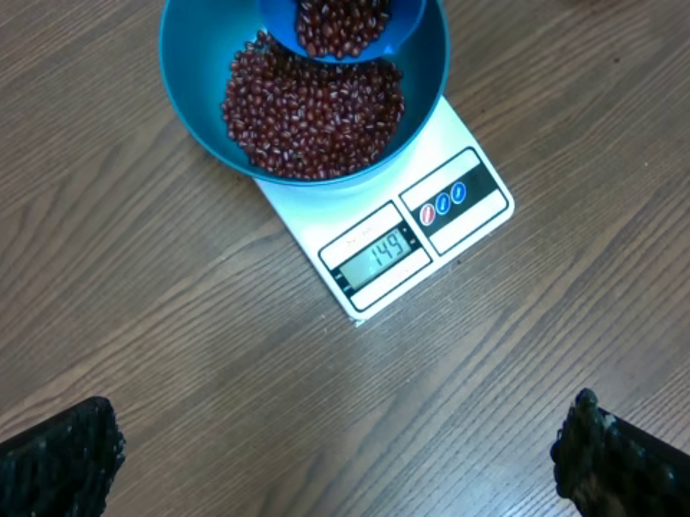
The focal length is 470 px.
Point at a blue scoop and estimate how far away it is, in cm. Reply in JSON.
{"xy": [283, 29], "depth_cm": 30.7}
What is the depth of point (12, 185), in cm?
35.8
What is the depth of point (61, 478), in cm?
7.9
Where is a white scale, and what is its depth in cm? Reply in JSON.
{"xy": [380, 229], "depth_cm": 34.5}
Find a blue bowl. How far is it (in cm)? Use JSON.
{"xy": [207, 26], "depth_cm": 30.3}
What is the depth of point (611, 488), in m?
0.082
